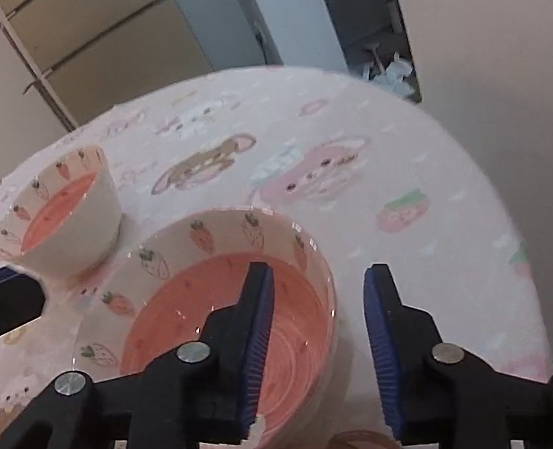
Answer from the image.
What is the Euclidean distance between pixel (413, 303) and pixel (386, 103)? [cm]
about 18.0 centimetres
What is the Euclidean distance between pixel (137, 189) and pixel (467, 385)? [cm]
about 35.6 centimetres
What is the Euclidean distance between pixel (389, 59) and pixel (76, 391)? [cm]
about 191.7 centimetres
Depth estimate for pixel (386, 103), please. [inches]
about 12.2 inches
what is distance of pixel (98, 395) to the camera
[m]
about 0.078 metres
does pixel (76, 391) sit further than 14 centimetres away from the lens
no
